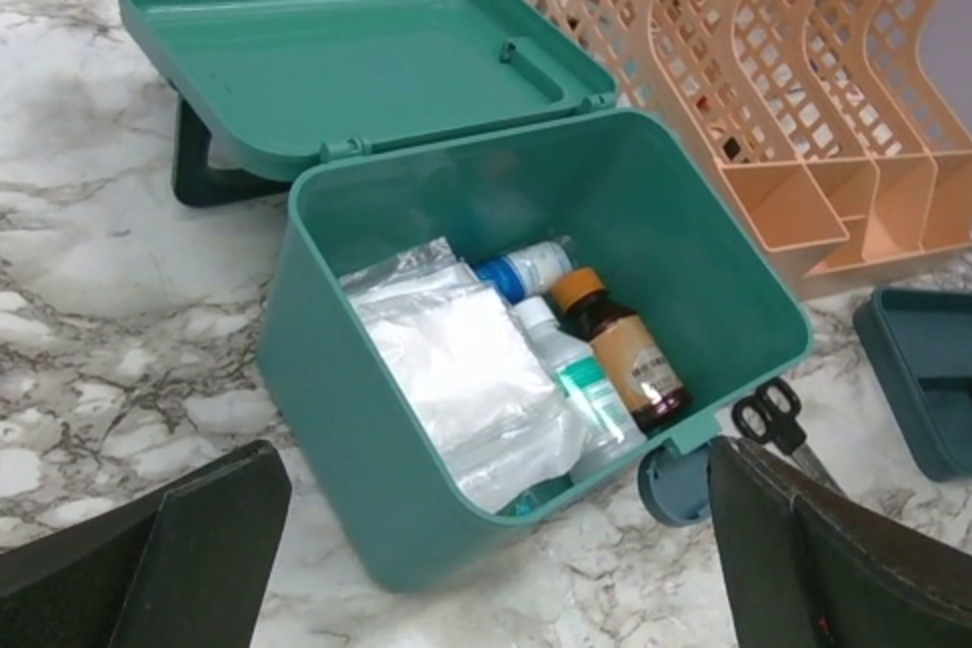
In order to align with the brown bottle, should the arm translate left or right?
Right for the brown bottle.
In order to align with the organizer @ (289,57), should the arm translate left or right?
Left for the organizer @ (289,57).
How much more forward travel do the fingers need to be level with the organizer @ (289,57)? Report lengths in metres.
0.280 m more.
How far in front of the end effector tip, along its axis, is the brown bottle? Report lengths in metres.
0.199 m ahead.
